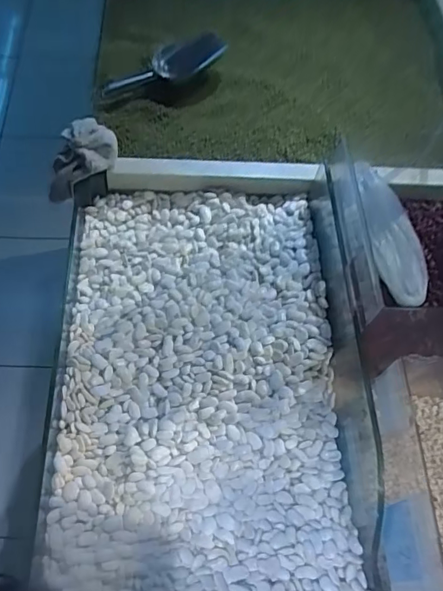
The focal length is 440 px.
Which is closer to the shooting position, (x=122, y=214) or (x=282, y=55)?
(x=122, y=214)

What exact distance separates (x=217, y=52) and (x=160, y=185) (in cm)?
34.0

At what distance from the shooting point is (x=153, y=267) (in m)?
0.723

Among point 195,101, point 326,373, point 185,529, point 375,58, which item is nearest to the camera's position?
point 185,529

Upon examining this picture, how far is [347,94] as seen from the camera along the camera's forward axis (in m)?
1.033

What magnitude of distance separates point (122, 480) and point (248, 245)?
1.387ft

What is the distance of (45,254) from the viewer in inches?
67.32

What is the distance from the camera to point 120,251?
734 mm

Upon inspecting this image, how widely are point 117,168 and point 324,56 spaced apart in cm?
54.6

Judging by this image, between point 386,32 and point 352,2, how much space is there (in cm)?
13.9

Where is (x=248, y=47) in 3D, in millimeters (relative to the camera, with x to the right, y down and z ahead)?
(27, -446, 1032)

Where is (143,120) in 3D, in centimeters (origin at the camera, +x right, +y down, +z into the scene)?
(-16.2, -30.5, 91.8)

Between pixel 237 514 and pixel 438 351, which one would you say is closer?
pixel 237 514

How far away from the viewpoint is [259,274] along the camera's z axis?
0.726 metres

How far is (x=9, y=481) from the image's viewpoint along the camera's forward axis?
1.479 m

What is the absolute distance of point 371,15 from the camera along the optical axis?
1.218 m

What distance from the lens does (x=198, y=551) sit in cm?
48.8

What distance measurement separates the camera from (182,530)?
50.4cm

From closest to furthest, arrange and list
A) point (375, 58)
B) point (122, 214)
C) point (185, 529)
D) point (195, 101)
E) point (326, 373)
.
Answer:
1. point (185, 529)
2. point (326, 373)
3. point (122, 214)
4. point (195, 101)
5. point (375, 58)

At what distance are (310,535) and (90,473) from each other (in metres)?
0.293

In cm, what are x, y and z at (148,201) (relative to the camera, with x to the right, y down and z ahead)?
(-13.4, -14.4, 79.6)

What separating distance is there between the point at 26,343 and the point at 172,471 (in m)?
1.656
